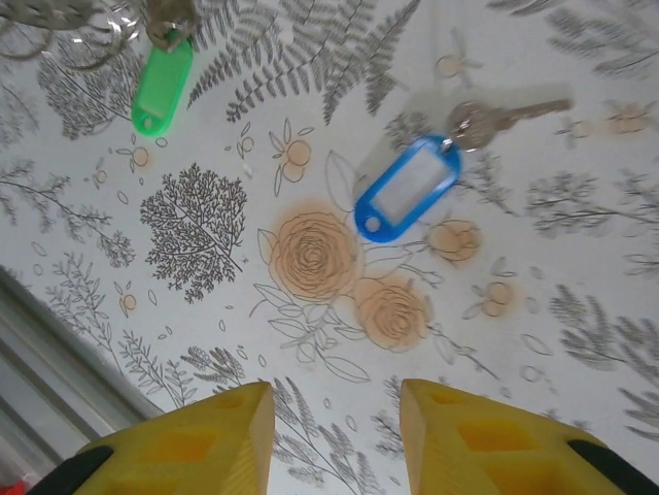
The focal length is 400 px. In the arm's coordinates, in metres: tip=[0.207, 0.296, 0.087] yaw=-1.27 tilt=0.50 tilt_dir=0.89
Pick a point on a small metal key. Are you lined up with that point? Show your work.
Small metal key: pixel (475, 123)
Going straight down, the gripper lands at: (388, 328)
Gap right in the image ~ 0.034 m
Gap up in the image ~ 0.079 m
Image right, in the arm's axes = (cos(yaw), sin(yaw)) = (cos(-1.27), sin(-1.27)) = (0.296, -0.955)
Image up, in the arm's axes = (-sin(yaw), cos(yaw)) = (0.955, 0.296)
Move = gap right * image right + gap up * image up = 0.034 * (0.296, -0.955) + 0.079 * (0.955, 0.296) = (0.086, -0.009) m
New position = tip + move = (0.207, 0.296) + (0.086, -0.009) = (0.293, 0.287) m
Distance to move = sqrt(0.086**2 + (-0.009)**2) = 0.086 m
Lined up (within 0.02 m)? 0.086 >= 0.02, so no
